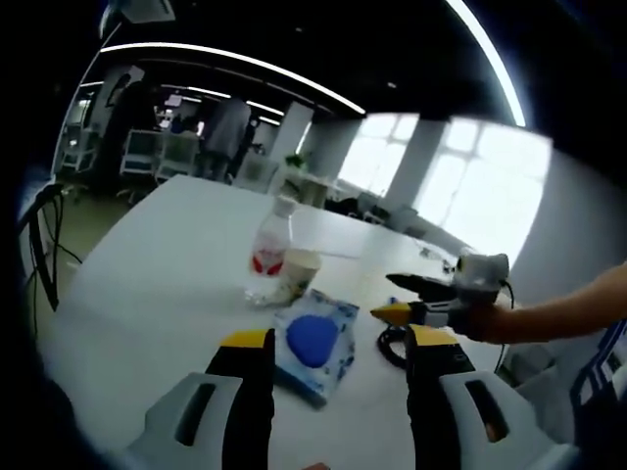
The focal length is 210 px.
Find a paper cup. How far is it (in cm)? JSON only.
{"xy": [301, 264], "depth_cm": 33.8}
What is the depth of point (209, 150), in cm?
158.8
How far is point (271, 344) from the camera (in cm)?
9.7
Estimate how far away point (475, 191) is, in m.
2.17
